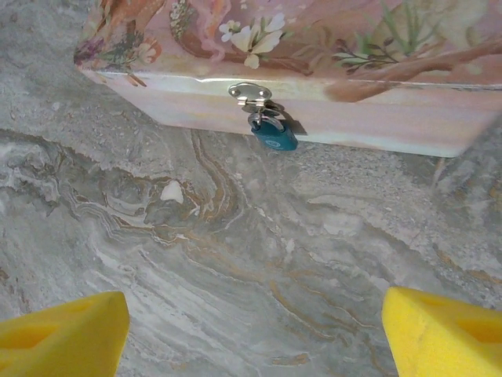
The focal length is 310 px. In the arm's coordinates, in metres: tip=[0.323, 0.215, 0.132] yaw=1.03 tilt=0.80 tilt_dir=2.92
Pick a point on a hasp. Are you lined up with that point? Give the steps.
Hasp: pixel (249, 92)
Where the gripper would land if lowered straight down: (311, 290)
Error right in the image ≈ -0.014 m
Error up in the image ≈ 0.100 m
Image right, in the arm's axes = (cos(yaw), sin(yaw)) = (cos(1.03), sin(1.03)) = (0.515, 0.857)
Image up, in the arm's axes = (-sin(yaw), cos(yaw)) = (-0.857, 0.515)
Move = error right * image right + error up * image up = -0.014 * (0.515, 0.857) + 0.100 * (-0.857, 0.515) = (-0.093, 0.040) m
Target = tip + move = (0.323, 0.215) + (-0.093, 0.040) = (0.230, 0.255) m
Distance to move = sqrt((-0.093)^2 + 0.040^2) = 0.101 m
Lined up (within 0.02 m)? 0.101 >= 0.02, so no
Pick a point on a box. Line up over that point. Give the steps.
Box: pixel (314, 47)
Where the gripper would land if lowered straight down: (311, 290)
Error right in the image ≈ 0.021 m
Error up in the image ≈ 0.112 m
Image right, in the arm's axes = (cos(yaw), sin(yaw)) = (cos(1.03), sin(1.03)) = (0.515, 0.857)
Image up, in the arm's axes = (-sin(yaw), cos(yaw)) = (-0.857, 0.515)
Move = error right * image right + error up * image up = 0.021 * (0.515, 0.857) + 0.112 * (-0.857, 0.515) = (-0.085, 0.076) m
Target = tip + move = (0.323, 0.215) + (-0.085, 0.076) = (0.238, 0.291) m
Distance to move = sqrt((-0.085)^2 + 0.076^2) = 0.114 m
Lined up before moving (within 0.02 m)? 0.114 >= 0.02, so no
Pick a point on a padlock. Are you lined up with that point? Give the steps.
Padlock: pixel (274, 136)
Where the gripper would land if lowered straight down: (311, 290)
Error right in the image ≈ -0.011 m
Error up in the image ≈ 0.092 m
Image right, in the arm's axes = (cos(yaw), sin(yaw)) = (cos(1.03), sin(1.03)) = (0.515, 0.857)
Image up, in the arm's axes = (-sin(yaw), cos(yaw)) = (-0.857, 0.515)
Move = error right * image right + error up * image up = -0.011 * (0.515, 0.857) + 0.092 * (-0.857, 0.515) = (-0.085, 0.038) m
Target = tip + move = (0.323, 0.215) + (-0.085, 0.038) = (0.238, 0.253) m
Distance to move = sqrt((-0.085)^2 + 0.038^2) = 0.093 m
Lined up (within 0.02 m)? 0.093 >= 0.02, so no
